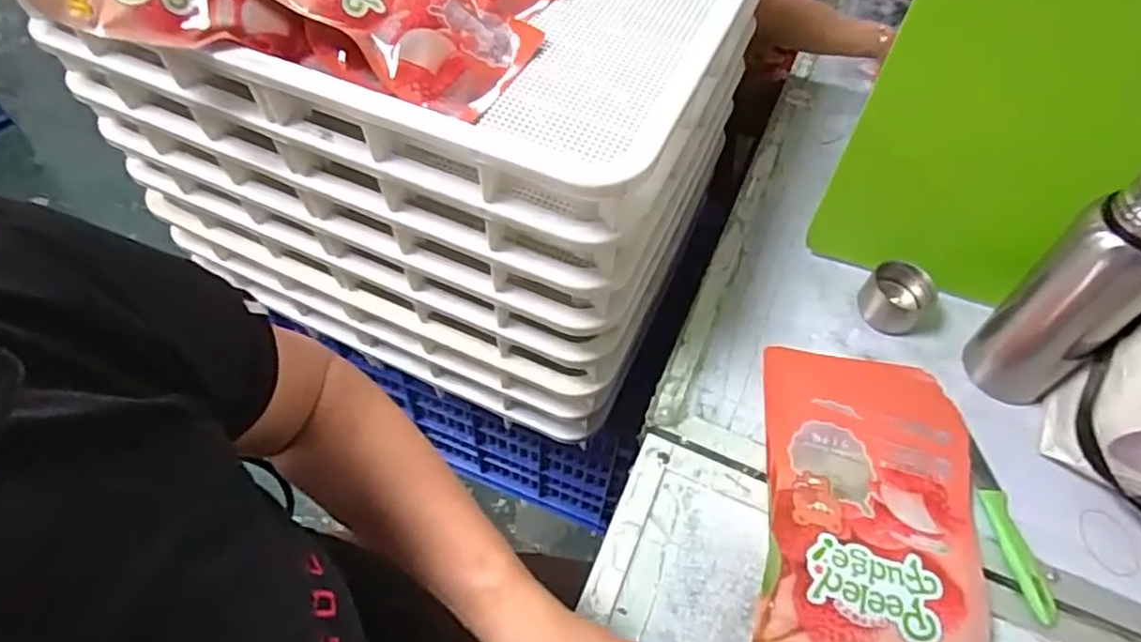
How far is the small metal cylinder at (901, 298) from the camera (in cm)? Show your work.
Opposite edges: (856, 298), (937, 298)
Physical size across the line of sight ≈ 8.3 cm
Size in the image = 937 - 856 = 81 px
Focal length ≈ 650 px
Depth = focal length × physical size / size in the image = 650 × 8.3 / 81 = 66.6 cm
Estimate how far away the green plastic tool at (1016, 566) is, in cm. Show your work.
Opposite edges: (984, 488), (1053, 626)
Physical size across the line of sight ≈ 12.7 cm
Size in the image = √((1053 - 984)² + (626 - 488)²) = 154 px
Depth = focal length × physical size / size in the image = 650 × 12.7 / 154 = 53.6 cm
